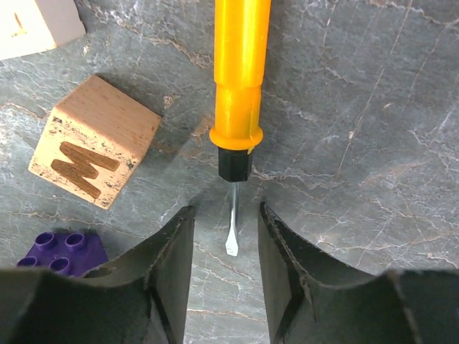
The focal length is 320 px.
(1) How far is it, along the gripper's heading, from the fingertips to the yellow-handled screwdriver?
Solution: 0.5 cm
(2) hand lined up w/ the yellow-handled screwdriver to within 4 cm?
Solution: nope
